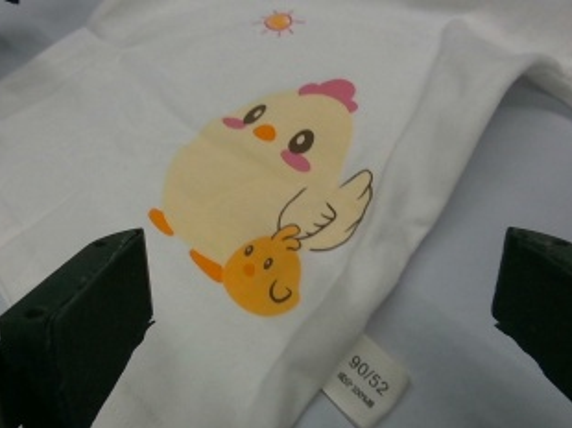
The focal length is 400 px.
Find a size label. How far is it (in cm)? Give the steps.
Pixel: (366, 379)
Opposite edges: (344, 412), (389, 356)
Apparent size = √((389 - 344)² + (412 - 356)²) = 72 px
True size ≈ 2.1 cm
Distance = focal length · true size / apparent size = 400 · 2.1 / 72 = 11.7 cm
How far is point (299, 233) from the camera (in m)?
0.150
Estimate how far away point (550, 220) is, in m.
0.136
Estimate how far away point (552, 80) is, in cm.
16.3
